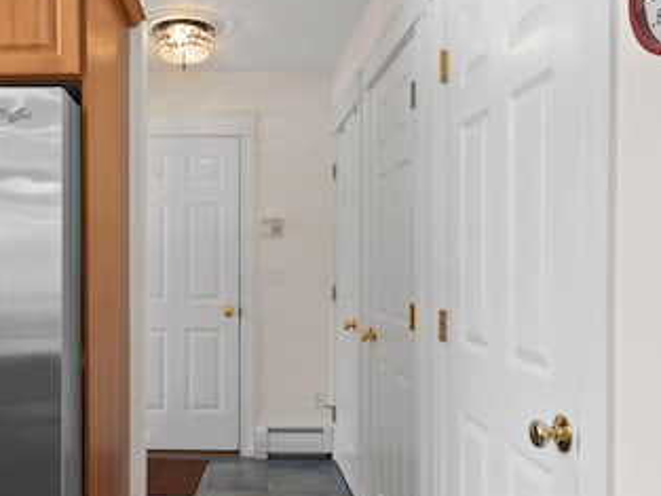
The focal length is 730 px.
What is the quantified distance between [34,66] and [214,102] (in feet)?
9.05

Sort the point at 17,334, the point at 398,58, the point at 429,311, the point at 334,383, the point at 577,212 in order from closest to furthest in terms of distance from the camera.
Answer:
1. the point at 577,212
2. the point at 17,334
3. the point at 429,311
4. the point at 398,58
5. the point at 334,383

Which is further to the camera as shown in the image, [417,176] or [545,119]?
[417,176]

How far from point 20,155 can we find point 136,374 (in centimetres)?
119

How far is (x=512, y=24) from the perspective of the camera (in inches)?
67.8

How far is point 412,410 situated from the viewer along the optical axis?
8.38ft

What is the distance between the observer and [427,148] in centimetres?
235

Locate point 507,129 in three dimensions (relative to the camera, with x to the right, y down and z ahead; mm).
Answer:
(394, -266, 1742)

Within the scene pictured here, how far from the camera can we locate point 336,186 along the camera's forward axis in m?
4.49

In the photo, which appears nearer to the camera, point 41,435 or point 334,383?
point 41,435

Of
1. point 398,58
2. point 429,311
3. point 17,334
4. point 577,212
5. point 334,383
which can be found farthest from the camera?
point 334,383

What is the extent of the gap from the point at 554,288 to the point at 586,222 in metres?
0.20

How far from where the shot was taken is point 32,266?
1.71 meters

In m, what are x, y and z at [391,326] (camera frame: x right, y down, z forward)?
(0.23, 0.32, 2.96)

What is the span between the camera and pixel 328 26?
3774 mm

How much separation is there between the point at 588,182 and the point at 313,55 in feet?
10.4

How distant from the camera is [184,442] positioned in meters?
4.54

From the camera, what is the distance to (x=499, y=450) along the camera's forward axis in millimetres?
1762

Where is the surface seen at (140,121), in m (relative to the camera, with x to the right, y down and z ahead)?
(-0.73, -0.48, 2.75)

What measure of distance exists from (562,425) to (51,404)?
3.79 ft

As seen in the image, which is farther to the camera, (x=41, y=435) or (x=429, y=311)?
(x=429, y=311)

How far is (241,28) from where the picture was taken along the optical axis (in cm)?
374

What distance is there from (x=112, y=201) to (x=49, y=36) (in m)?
0.58
